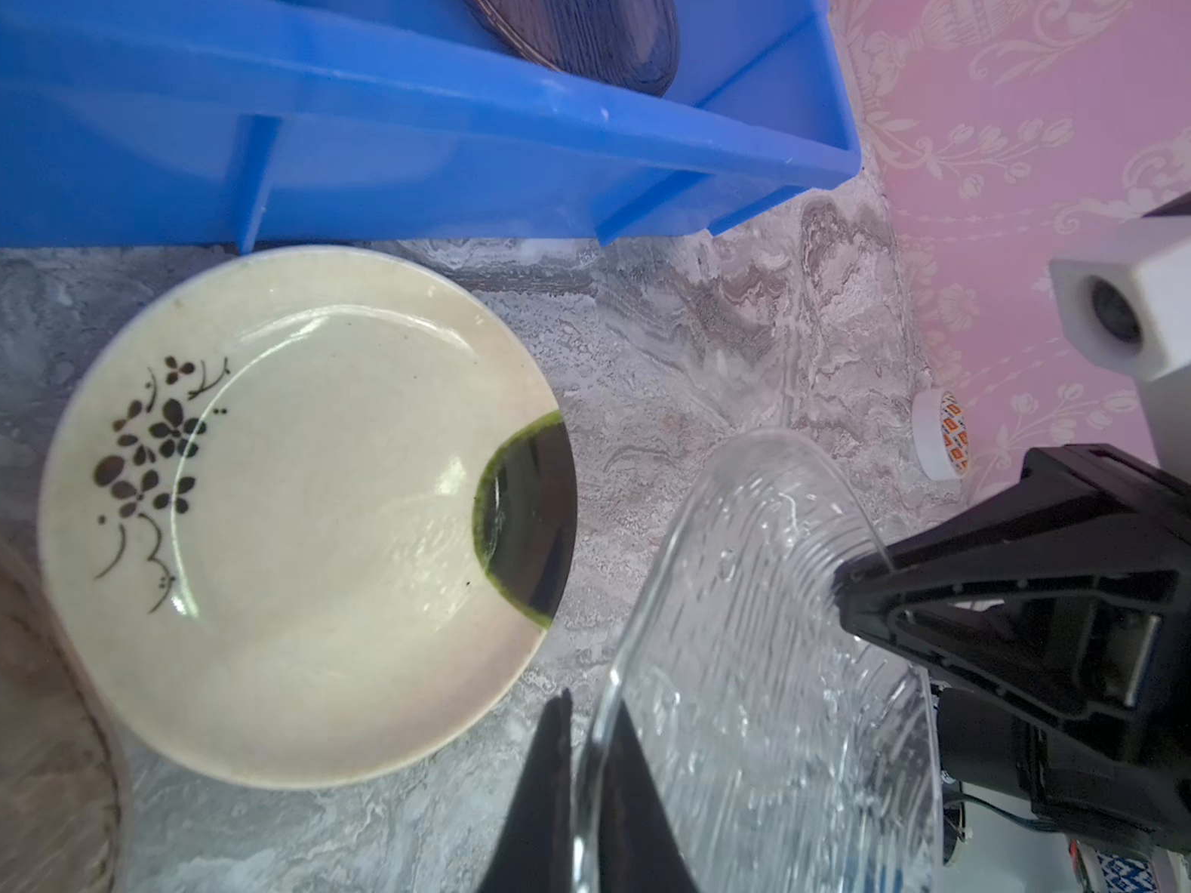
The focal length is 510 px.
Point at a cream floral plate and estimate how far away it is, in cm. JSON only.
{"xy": [300, 512], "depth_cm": 15.8}
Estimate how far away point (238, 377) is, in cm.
15.1
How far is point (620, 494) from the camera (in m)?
0.249
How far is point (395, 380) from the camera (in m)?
0.182
